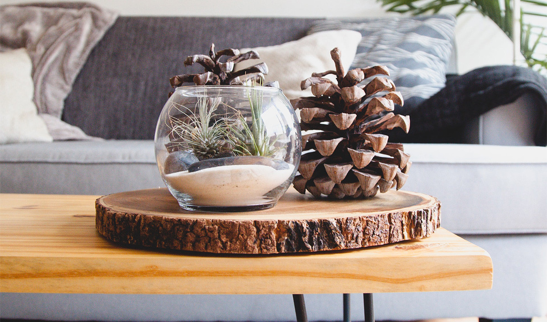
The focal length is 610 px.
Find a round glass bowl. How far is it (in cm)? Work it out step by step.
Location: (228, 146)
Edges: (155, 148), (300, 145)
Apparent span = √((300 − 155)² + (148 − 145)²) = 145 px
Actual span ≈ 16.4 cm
Distance from the camera = focal length × actual span / apparent span = 610 × 16.4 / 145 = 69.0 cm
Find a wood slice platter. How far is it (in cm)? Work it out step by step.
Location: (267, 223)
Edges: (95, 223), (440, 220)
Apparent span = √((440 − 95)² + (223 − 220)²) = 345 px
Actual span ≈ 37.7 cm
Distance from the camera = focal length × actual span / apparent span = 610 × 37.7 / 345 = 66.7 cm
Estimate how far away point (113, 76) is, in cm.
161.5
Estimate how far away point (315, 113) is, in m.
0.787
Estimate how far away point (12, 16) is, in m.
1.686
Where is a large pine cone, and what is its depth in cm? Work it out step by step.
Location: (350, 134)
Edges: (337, 48), (351, 197)
Apparent span = √((351 − 337)² + (197 − 48)²) = 150 px
Actual span ≈ 19.1 cm
Distance from the camera = focal length × actual span / apparent span = 610 × 19.1 / 150 = 77.7 cm
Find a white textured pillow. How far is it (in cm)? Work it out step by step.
Location: (304, 58)
Edges: (237, 69), (360, 40)
Apparent span = √((360 − 237)² + (69 − 40)²) = 126 px
Actual span ≈ 29.3 cm
Distance from the camera = focal length × actual span / apparent span = 610 × 29.3 / 126 = 141.8 cm
